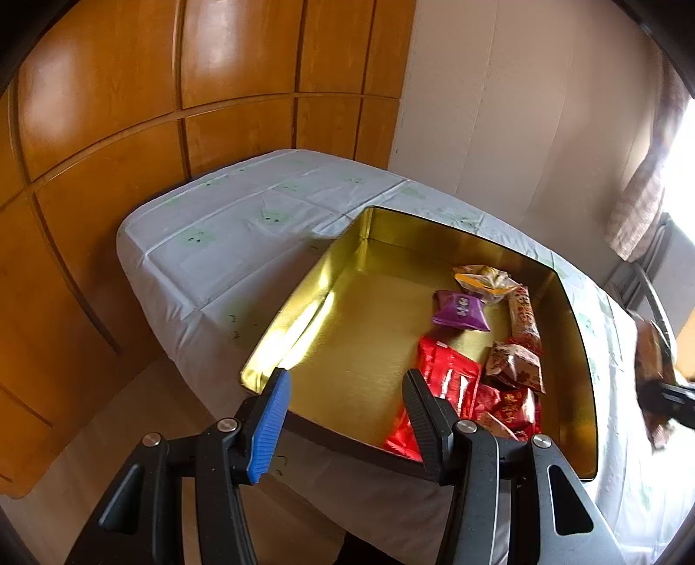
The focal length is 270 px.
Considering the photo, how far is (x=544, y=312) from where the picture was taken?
0.283 meters

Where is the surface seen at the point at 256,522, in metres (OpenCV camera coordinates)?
(-0.230, 0.571, 0.493)

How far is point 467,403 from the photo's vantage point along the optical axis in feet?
0.623

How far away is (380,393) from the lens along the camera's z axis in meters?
0.206

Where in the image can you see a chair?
(652, 287)

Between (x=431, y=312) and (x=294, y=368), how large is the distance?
15.1cm

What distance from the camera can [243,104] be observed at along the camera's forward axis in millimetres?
523

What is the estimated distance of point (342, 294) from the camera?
0.279 meters

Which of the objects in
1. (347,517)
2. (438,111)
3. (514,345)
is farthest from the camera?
(438,111)

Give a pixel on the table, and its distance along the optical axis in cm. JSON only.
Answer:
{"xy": [226, 244], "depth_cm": 32.3}

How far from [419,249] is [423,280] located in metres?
0.058

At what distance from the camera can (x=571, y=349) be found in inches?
8.00

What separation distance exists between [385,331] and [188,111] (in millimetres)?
639

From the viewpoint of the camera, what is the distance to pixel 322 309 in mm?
262

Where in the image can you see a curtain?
[639, 209]

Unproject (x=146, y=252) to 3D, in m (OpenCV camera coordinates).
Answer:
(-0.286, -0.073, 0.301)

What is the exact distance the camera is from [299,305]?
22.0 cm

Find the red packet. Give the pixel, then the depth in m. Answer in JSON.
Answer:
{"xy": [443, 378], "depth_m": 0.200}

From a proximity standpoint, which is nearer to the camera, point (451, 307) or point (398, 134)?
point (451, 307)

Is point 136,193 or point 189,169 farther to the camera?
point 189,169

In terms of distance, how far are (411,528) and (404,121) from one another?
61.35 inches
